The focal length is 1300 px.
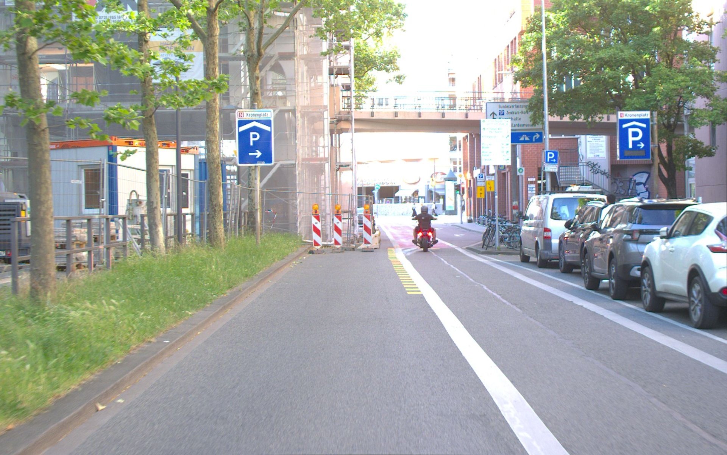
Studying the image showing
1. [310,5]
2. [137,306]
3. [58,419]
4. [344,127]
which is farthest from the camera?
[344,127]

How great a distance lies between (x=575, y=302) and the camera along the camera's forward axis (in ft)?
68.5

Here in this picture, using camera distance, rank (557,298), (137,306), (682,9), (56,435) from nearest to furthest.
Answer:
(56,435)
(137,306)
(557,298)
(682,9)

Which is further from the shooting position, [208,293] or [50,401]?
[208,293]

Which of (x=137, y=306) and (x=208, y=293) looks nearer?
(x=137, y=306)

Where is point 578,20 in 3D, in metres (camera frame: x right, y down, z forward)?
(7.29, -6.73, 43.56)

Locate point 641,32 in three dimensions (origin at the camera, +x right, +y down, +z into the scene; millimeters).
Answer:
(9483, -6388, 43838)

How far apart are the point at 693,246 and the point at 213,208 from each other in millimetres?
23824

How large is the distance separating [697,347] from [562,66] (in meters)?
29.2

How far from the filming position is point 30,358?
964cm

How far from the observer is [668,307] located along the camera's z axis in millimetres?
18480

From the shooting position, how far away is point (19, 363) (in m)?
9.11

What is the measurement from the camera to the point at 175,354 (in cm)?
1299

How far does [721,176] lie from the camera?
1973 inches

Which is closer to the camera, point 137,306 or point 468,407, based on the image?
point 468,407

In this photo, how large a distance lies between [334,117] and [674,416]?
40.4 m

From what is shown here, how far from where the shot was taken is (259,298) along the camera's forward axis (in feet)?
70.9

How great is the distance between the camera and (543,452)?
8.22 metres

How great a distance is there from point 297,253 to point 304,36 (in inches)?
549

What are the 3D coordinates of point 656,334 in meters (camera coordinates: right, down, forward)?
(3.64, 1.36, 15.96)

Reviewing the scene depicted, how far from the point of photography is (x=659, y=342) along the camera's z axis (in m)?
14.9

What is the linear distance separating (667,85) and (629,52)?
162cm

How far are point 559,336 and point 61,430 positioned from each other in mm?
8381
